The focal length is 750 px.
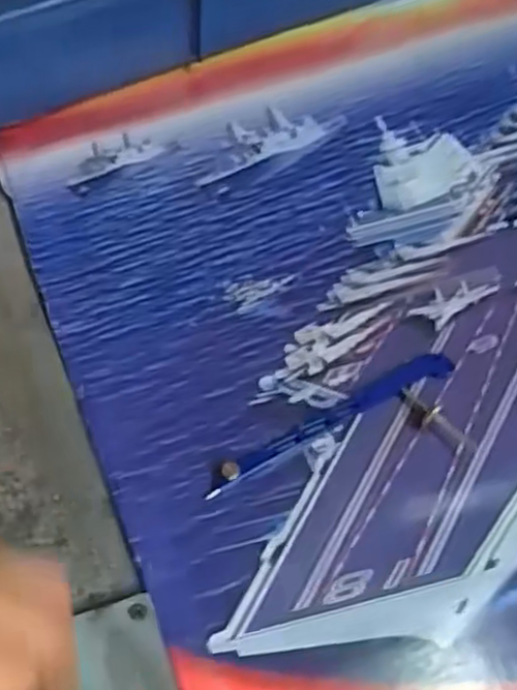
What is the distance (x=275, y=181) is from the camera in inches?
16.02

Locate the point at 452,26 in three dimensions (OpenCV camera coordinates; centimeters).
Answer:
(10.5, -17.2, 46.5)

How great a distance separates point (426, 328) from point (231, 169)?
13.0 centimetres

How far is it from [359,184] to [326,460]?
151mm

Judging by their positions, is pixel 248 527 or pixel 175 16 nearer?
pixel 248 527

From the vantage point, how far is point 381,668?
0.959ft

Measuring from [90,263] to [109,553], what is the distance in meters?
0.146

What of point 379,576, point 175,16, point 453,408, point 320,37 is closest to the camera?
point 379,576

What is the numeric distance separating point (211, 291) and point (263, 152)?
0.087 metres

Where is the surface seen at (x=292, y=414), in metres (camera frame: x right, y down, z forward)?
(0.015, 0.033, 0.344)

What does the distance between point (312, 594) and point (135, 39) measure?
0.277m

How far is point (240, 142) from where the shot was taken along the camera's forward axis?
0.416 meters

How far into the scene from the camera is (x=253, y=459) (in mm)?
331

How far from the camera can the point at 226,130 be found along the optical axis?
416 mm

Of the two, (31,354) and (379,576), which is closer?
(379,576)

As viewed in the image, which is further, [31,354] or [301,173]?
[301,173]

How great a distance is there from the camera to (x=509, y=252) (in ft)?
1.289

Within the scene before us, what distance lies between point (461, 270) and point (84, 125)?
208mm

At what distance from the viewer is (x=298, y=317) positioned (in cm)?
36.8

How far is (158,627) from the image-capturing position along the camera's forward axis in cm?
28.8

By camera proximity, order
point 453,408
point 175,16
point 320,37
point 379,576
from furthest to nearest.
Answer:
point 320,37 → point 175,16 → point 453,408 → point 379,576

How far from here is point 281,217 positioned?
396mm

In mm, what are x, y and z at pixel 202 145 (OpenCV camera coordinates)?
(-31, -101, 411)
